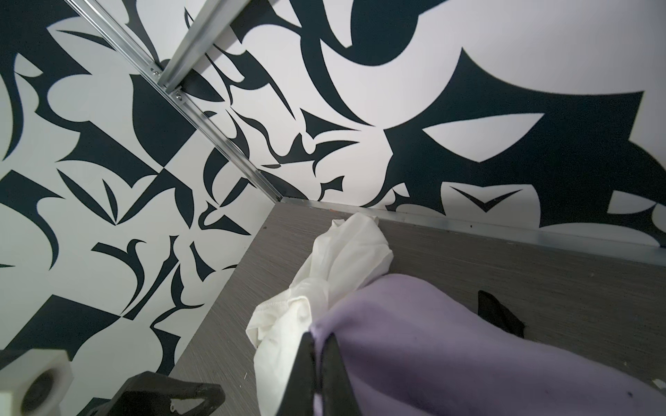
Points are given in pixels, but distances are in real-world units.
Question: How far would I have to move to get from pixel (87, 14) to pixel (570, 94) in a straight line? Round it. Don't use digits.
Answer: Seventy-eight centimetres.

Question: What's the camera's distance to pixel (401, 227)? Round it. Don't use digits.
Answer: Forty-four centimetres.

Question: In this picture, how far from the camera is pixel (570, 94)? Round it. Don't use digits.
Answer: Twenty-one centimetres.

